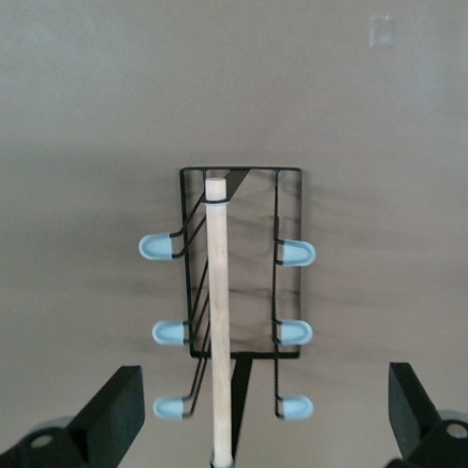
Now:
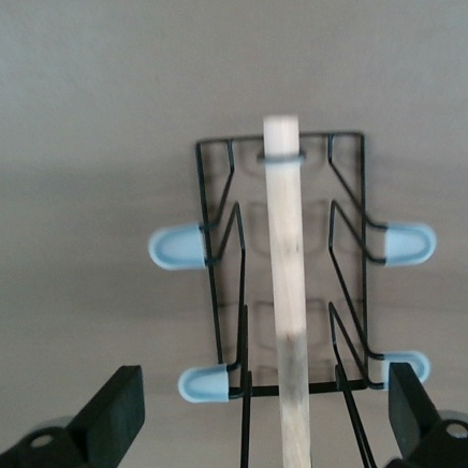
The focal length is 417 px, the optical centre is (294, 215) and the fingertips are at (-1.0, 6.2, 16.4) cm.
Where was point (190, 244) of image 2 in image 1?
[164, 244]
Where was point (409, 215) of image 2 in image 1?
[335, 230]
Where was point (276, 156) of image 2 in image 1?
[212, 199]
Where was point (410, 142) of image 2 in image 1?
[337, 177]
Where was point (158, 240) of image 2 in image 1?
[144, 241]
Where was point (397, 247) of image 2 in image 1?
[290, 255]
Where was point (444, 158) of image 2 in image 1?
[362, 190]
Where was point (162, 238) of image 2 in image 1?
[147, 240]
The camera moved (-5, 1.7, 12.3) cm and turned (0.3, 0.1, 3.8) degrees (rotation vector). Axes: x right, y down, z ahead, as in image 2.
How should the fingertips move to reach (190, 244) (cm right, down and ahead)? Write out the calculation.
Same point in image 1: (164, 244)
Lens distortion: small
Corrected for the turn = (164, 244) rotated by (-0.3, -0.1, -3.8) degrees = (165, 255)
Shift in x = 165 − 190 = -25 px
Pixels from centre = 165 − 294 = -129 px
Depth = (focal length × move right − pixels from centre × move ahead) / shift = (417 × (-5) − (-129) × 12.3) / (-25) = (-2085 − (-1586.7)) / (-25) = -498.3 / (-25) = 19.9 cm
Right of the camera = (x − centre x) × depth / focal length = (190 − 294) × 19.9 / 417 = -5.0 cm
Down from the camera = (y − centre y) × depth / focal length = (244 − 215) × 19.9 / 417 = 1.4 cm
From the fingertips = (right, down, depth) − fingertips = (-5.0, 1.4, 19.9) − (-1.0, 6.2, 16.4) = (-4.0, -4.8, 3.5) cm
Between the fingers? no
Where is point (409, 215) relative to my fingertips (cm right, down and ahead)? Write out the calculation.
Same point in image 1: (335, 230)
Lens distortion: small
Corrected for the turn = (335, 230) rotated by (-0.3, -0.1, -3.8) degrees = (335, 229)
Shift in x = 335 − 409 = -74 px
Pixels from centre = 335 − 294 = 41 px
Depth = (focal length × move right − pixels from centre × move ahead) / shift = (417 × (-5) − 41 × 12.3) / (-74) = (-2085 − 504.3) / (-74) = -2589.3 / (-74) = 35.0 cm
Right of the camera = (x − centre x) × depth / focal length = (409 − 294) × 35.0 / 417 = 9.7 cm
Down from the camera = (y − centre y) × depth / focal length = (215 − 215) × 35.0 / 417 = 0.0 cm
From the fingertips = (right, down, depth) − fingertips = (9.7, 0.0, 35.0) − (-1.0, 6.2, 16.4) = (10.7, -6.2, 18.6) cm
Between the fingers? no
